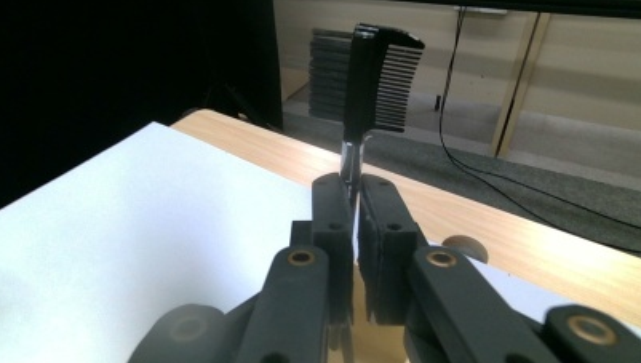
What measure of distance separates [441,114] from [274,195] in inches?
61.13

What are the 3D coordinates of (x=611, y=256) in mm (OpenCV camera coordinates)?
(309, 80, 367)

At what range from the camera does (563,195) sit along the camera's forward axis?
4.378 feet

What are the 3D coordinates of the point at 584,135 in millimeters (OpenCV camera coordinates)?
(1192, -210, 1561)

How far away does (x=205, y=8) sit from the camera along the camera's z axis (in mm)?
1284

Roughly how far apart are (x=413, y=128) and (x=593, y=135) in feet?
2.590

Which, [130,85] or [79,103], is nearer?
[79,103]

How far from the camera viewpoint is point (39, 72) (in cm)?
97.2

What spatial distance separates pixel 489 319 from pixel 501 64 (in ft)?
4.704

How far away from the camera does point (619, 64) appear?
1.081 m

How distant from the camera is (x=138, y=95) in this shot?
48.31 inches

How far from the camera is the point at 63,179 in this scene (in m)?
0.507

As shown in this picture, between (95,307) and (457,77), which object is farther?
(457,77)

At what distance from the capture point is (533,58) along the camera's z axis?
1.196 metres

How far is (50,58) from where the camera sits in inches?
38.77

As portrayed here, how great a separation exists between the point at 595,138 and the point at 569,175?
291 millimetres

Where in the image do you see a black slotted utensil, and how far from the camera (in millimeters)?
(376, 69), 82 millimeters

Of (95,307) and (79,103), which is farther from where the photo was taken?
(79,103)
